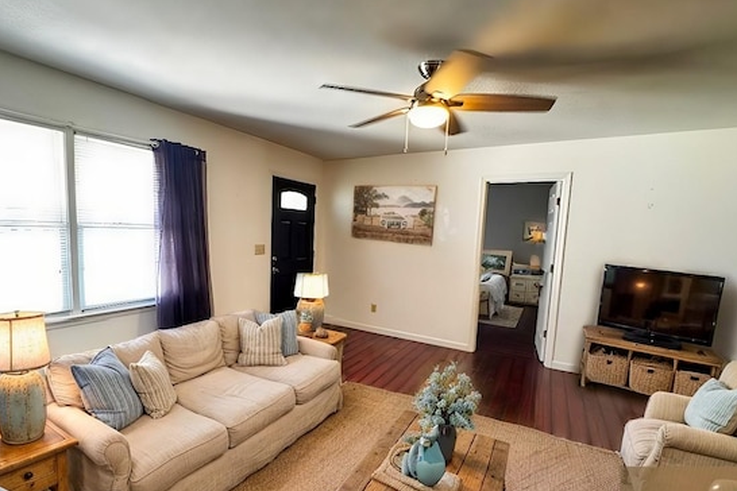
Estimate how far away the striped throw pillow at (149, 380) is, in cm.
211.9
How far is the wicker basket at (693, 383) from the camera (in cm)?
331.1
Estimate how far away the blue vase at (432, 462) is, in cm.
162.8
